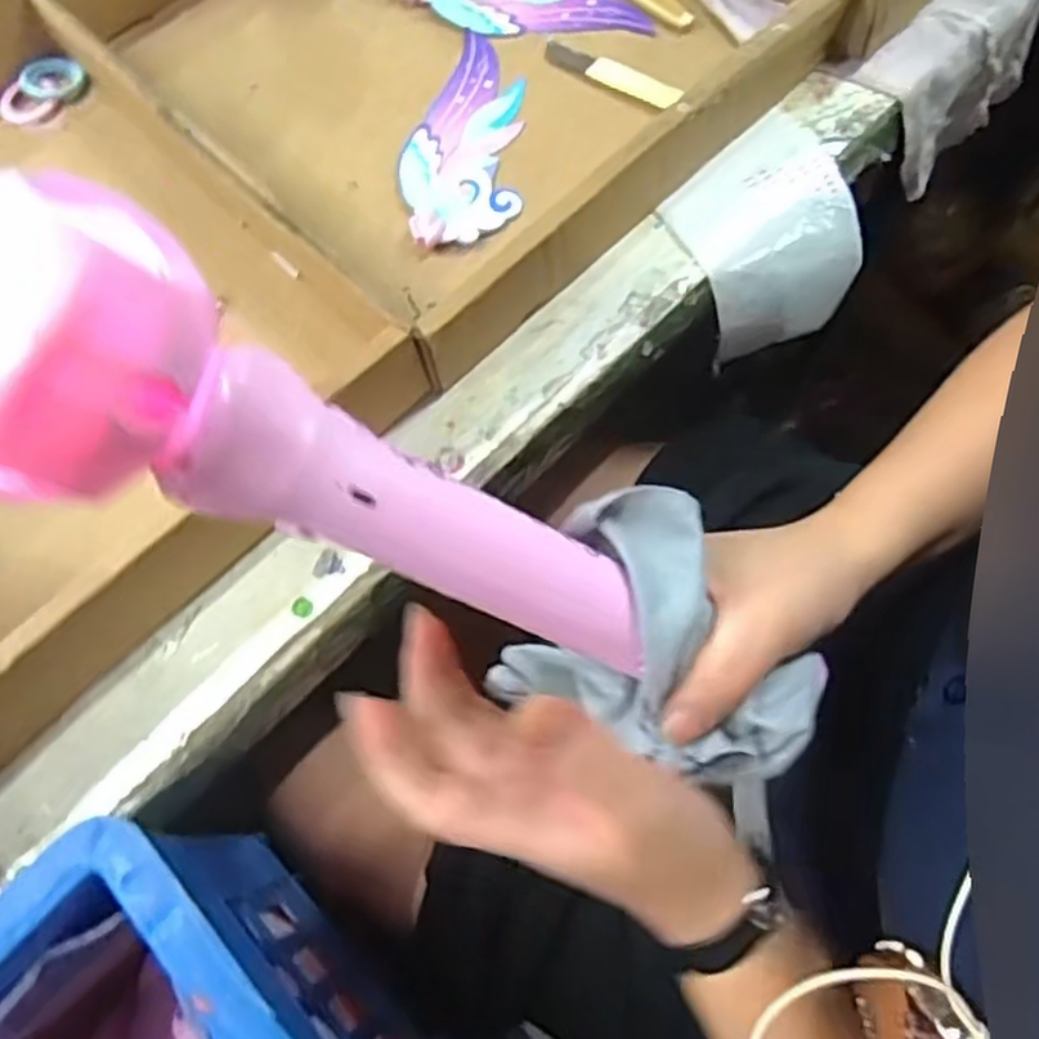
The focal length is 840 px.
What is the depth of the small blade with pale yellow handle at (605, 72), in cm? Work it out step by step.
Edge pixels: (546, 48), (677, 104)
Actual size ≈ 9.1 cm
Apparent size = √((677 - 546)² + (104 - 48)²) = 142 px
Distance from the camera = focal length × actual size / apparent size = 840 × 9.1 / 142 = 53.8 cm
